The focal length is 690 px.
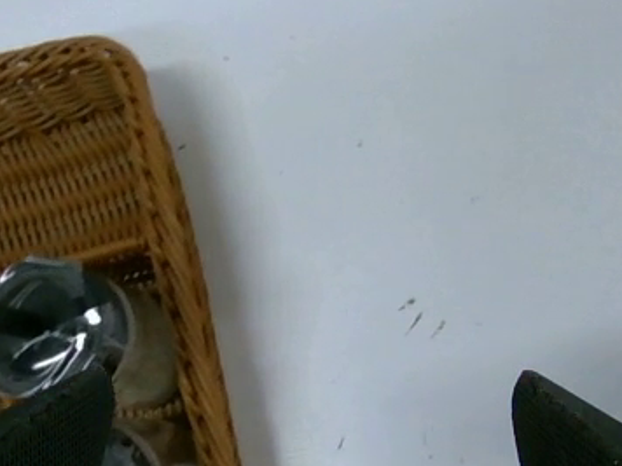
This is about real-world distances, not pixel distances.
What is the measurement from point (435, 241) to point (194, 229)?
0.474 feet

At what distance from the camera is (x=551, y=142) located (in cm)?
40.7

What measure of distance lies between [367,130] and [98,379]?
307 mm

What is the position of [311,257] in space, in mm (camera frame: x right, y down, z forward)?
(1, 15, 406)

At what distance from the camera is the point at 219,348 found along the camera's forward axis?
0.397 meters

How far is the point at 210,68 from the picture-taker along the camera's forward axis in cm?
44.9

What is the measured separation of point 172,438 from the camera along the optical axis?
329 millimetres

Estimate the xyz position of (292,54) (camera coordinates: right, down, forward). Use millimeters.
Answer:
(-11, -111, 444)

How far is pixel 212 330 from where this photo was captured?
383 millimetres

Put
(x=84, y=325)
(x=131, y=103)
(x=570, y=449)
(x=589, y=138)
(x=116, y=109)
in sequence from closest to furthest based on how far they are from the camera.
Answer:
(x=570, y=449), (x=84, y=325), (x=131, y=103), (x=589, y=138), (x=116, y=109)

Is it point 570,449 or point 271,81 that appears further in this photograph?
point 271,81

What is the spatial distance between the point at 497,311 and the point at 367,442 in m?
0.104

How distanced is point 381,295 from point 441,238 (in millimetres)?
49

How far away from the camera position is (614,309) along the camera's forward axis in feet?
1.231

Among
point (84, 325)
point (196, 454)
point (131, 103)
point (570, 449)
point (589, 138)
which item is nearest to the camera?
point (570, 449)

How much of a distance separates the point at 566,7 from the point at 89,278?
328mm

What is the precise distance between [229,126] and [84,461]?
32.4cm

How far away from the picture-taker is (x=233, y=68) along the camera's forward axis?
0.447 meters

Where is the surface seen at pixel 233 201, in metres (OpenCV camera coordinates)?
(-0.047, -0.018, 0.422)

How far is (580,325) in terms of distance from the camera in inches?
14.77

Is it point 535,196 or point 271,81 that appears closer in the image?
point 535,196

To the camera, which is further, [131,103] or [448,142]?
[448,142]

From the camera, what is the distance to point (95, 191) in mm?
425
